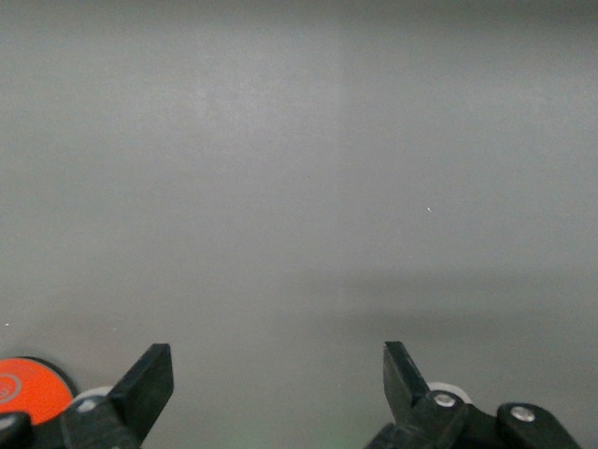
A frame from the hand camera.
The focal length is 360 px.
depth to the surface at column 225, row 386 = 62 centimetres.
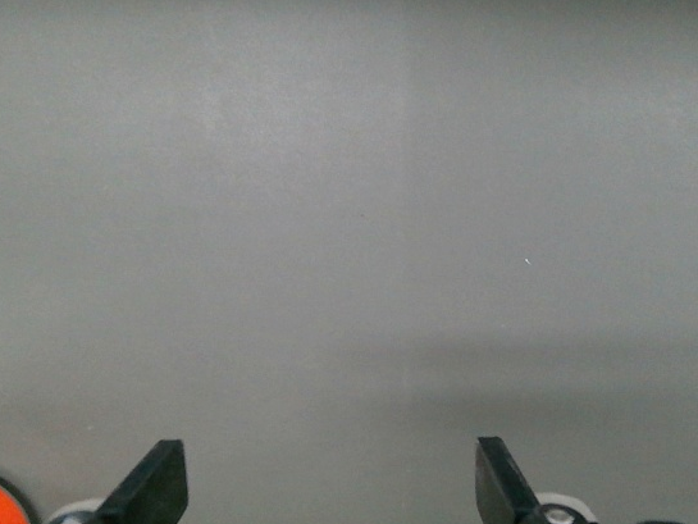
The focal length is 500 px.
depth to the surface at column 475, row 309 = 56 centimetres.
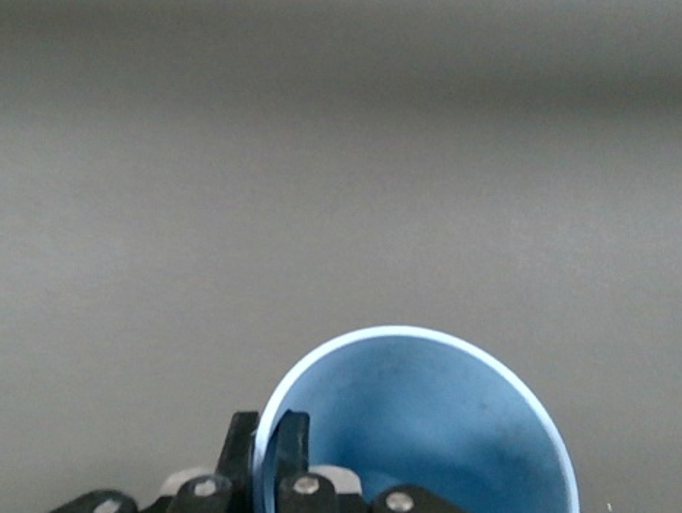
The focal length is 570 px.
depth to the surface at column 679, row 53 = 49 centimetres.
